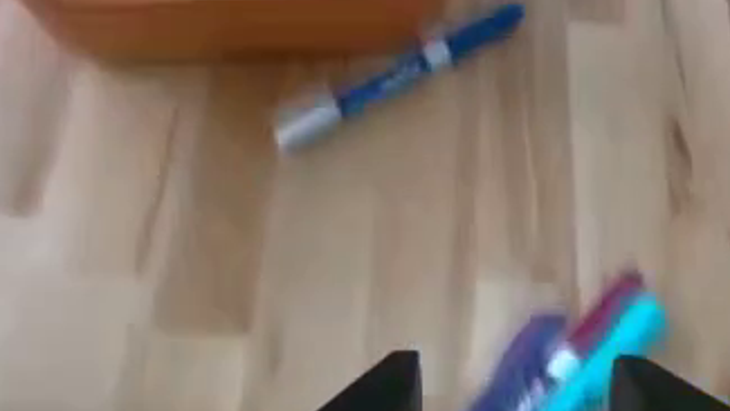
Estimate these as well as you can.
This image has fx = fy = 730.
When you look at this photo, can you tell me which of the two, the spot at 569,371 or the spot at 59,162, is positioned farther away from the camera that took it?
Answer: The spot at 59,162.
From this vantage point, how far off is the spot at 407,3? No need to be exact.
Answer: 31 cm.
Depth to the spot at 322,28, please. No need to be exact.
Answer: 33 cm.
camera to the spot at 55,120 distance pls
No need to be exact.
Answer: 33 cm.
what is distance of the spot at 241,160 to the camera
No need to be exact.
Answer: 33 cm.
the depth at the spot at 185,12? No need to be exact.
Answer: 31 cm.
